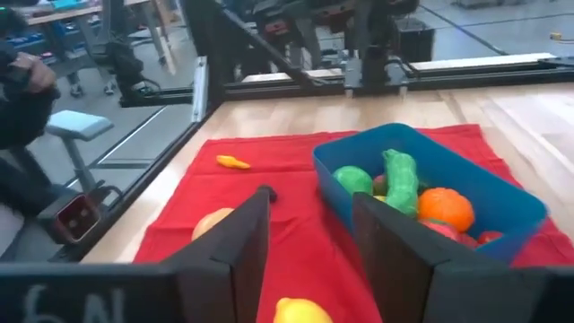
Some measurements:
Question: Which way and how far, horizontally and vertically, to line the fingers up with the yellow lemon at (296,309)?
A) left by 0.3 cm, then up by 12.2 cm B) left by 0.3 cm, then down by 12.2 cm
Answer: B)

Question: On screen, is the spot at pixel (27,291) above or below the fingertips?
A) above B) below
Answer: B)

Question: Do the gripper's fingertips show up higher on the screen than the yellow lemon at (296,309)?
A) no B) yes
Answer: B)

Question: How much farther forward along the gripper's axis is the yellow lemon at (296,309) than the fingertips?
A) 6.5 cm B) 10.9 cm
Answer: A)

